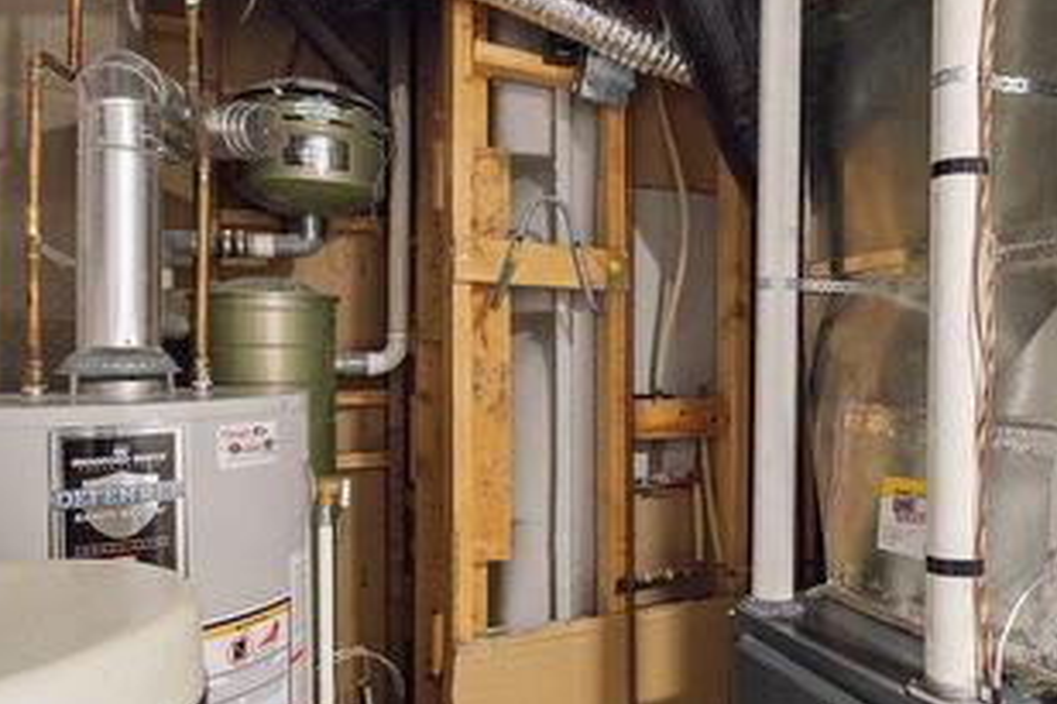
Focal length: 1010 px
the white pvc pipe at column 396, row 211 distance from viewpoint - 6.8 feet
the wooden stud at column 612, row 372 z-depth - 5.8 feet
measured depth of point column 262, row 602 - 4.1 feet
range delta point column 712, row 324 minus point column 461, row 259 - 1.0 feet
lens-to-point column 585, row 588 distance - 5.9 feet
the wooden stud at column 612, row 372 to the white pvc pipe at column 396, row 211 straight line - 2.1 feet
Euclidean distance point column 461, row 259 to point column 262, row 602 - 2.1 feet
